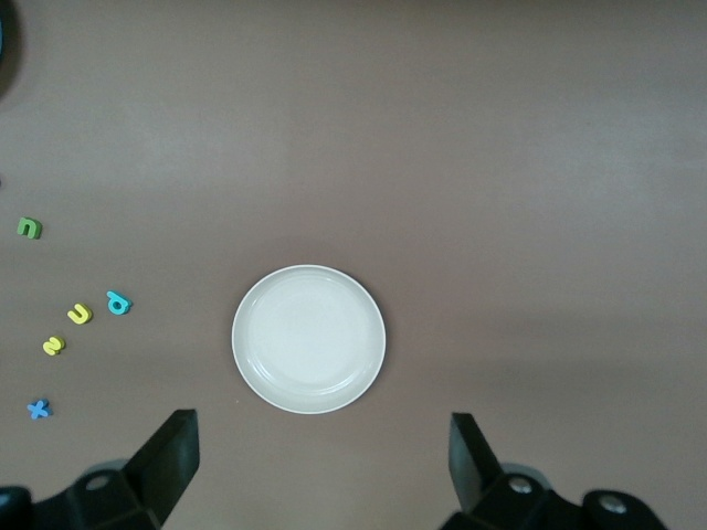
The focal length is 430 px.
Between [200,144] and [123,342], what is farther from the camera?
[123,342]

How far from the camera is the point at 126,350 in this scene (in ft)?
1.915

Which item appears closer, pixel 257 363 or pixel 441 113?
pixel 441 113

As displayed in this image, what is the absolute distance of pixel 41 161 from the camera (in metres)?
0.554

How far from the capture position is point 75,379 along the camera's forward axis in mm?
592

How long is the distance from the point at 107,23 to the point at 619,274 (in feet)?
2.375

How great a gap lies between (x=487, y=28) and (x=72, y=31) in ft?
1.697

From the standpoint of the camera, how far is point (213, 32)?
52.7 cm

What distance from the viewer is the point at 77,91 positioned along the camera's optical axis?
541 millimetres

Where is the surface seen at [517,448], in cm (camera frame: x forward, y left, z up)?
(58.3, -22.1, -25.0)

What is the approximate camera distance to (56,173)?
1.823 feet

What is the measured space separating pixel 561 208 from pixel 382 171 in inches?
9.16

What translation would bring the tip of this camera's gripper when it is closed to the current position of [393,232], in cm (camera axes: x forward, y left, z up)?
(38.8, -5.9, 10.4)

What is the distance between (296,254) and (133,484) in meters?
0.454

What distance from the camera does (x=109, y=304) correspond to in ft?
1.877

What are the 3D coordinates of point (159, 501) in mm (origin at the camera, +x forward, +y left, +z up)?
(120, 56, -67)

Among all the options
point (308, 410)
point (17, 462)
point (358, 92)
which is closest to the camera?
point (358, 92)

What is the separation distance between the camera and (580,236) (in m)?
0.546

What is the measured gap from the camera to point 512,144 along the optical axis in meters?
0.534

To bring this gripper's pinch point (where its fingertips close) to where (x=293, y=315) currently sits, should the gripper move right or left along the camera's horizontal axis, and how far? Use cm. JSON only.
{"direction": "left", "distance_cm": 7.2}

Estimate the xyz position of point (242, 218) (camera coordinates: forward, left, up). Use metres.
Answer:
(0.556, 0.148, 0.063)

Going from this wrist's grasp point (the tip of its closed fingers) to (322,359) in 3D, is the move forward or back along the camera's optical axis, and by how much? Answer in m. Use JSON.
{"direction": "forward", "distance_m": 0.407}

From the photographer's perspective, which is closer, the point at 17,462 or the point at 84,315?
the point at 84,315

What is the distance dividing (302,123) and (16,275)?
44.0cm

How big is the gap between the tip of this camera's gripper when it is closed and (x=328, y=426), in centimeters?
45.5

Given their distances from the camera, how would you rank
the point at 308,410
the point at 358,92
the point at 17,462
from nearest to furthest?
the point at 358,92
the point at 308,410
the point at 17,462

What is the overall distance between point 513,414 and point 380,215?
12.73 inches
